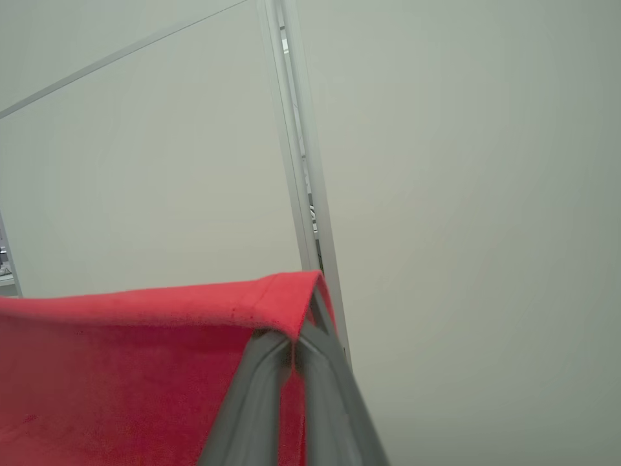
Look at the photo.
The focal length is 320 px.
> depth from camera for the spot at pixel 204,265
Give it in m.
0.726
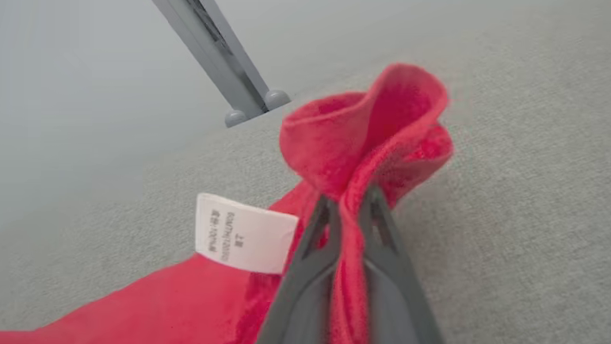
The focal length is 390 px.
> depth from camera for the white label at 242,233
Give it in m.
0.124
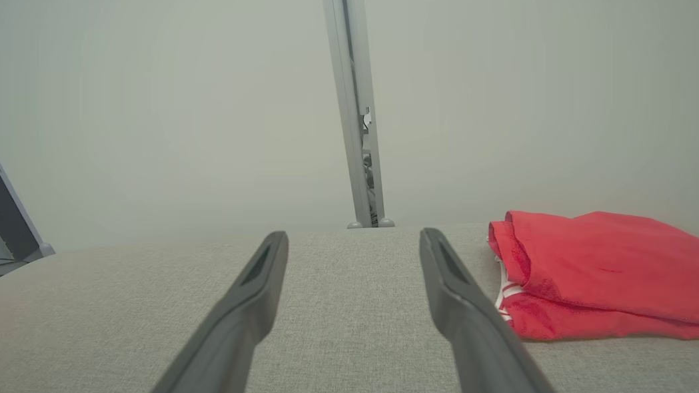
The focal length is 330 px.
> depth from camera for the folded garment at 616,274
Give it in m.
0.264
